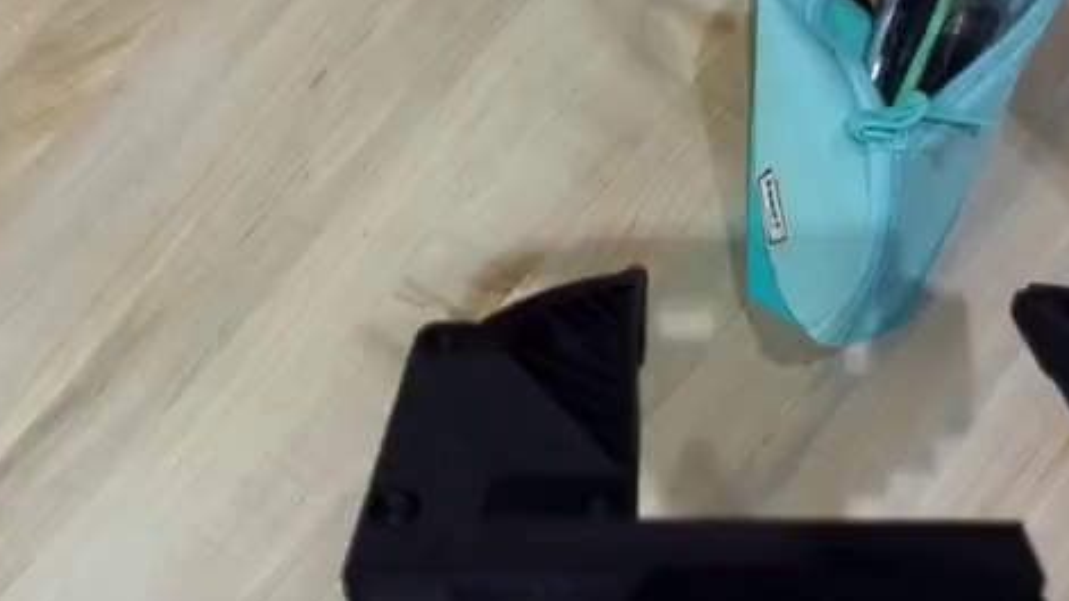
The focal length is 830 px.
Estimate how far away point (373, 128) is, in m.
0.417
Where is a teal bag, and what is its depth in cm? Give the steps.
Location: (863, 164)
Edge pixels: (756, 6), (1000, 121)
Size in the image = sqrt((1000 - 756)**2 + (121 - 6)**2) = 270 px
Actual size ~ 11.2 cm
Depth = focal length * actual size / size in the image = 830 * 11.2 / 270 = 34.4 cm
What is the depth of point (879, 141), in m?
0.320
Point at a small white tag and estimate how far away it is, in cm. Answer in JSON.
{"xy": [777, 232], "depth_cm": 36.6}
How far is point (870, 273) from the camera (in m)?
0.331
